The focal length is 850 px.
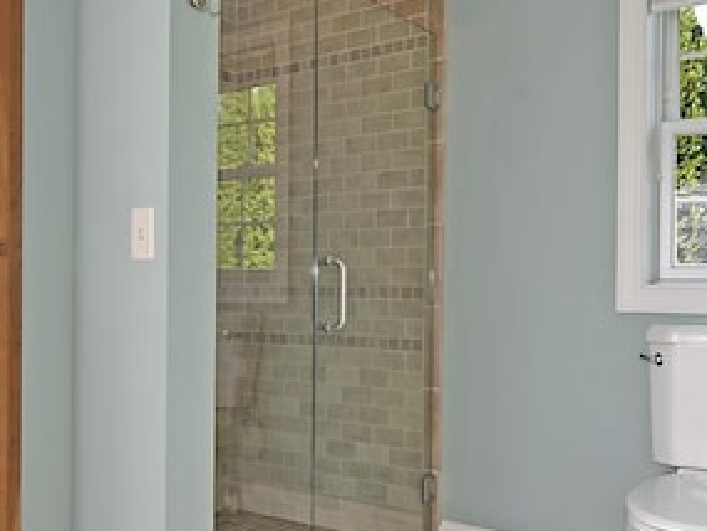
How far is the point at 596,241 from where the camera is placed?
107 inches

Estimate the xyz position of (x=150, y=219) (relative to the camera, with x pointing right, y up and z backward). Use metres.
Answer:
(-0.47, 0.11, -1.99)

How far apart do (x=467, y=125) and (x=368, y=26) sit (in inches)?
19.4

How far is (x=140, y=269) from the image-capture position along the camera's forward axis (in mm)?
2008

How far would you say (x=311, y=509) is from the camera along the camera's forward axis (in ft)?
8.76

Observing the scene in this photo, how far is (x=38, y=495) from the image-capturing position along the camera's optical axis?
206cm

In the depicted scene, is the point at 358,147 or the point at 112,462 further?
the point at 358,147

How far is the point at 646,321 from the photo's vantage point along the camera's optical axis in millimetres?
2628

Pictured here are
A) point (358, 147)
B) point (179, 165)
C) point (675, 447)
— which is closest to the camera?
point (179, 165)

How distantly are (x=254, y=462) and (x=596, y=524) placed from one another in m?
1.13

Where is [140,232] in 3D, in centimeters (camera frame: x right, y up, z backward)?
(-50, 8, -200)

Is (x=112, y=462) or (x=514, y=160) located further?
(x=514, y=160)

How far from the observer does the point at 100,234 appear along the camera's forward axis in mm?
2093

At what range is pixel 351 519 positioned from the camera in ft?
9.40

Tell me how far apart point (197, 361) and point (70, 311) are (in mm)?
364

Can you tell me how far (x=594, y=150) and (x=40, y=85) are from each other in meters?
1.68

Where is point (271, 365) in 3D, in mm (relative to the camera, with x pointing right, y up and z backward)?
(-249, -307, -2573)

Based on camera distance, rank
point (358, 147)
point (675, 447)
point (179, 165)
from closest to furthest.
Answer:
point (179, 165) → point (675, 447) → point (358, 147)

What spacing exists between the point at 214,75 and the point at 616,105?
4.33ft

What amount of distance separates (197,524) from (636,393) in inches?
55.8

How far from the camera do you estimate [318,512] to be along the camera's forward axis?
2.70 meters

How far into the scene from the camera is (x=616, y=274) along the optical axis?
267cm
